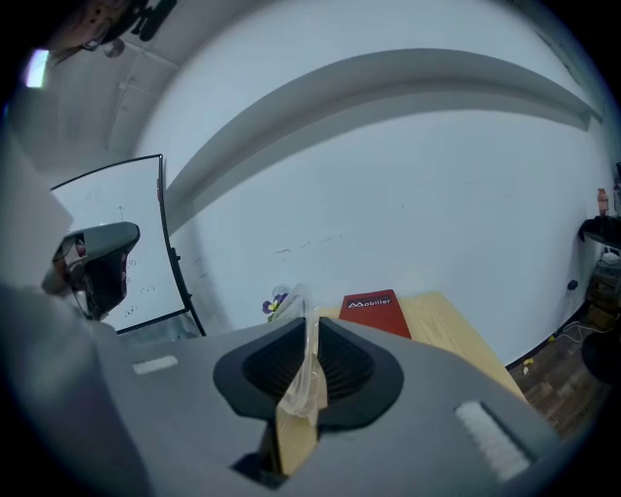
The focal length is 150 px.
the point at (234, 247)–the point at (247, 254) distance (inches) = 3.5
the point at (208, 250) distance to camera (inches) = 27.8
foreground pick, the point at (260, 202) vs the point at (332, 227) = point at (332, 227)
real distance the point at (260, 202) to the point at (315, 147) (inches) = 11.7
measured distance the point at (395, 225) to the point at (208, 250) (inches) = 34.8
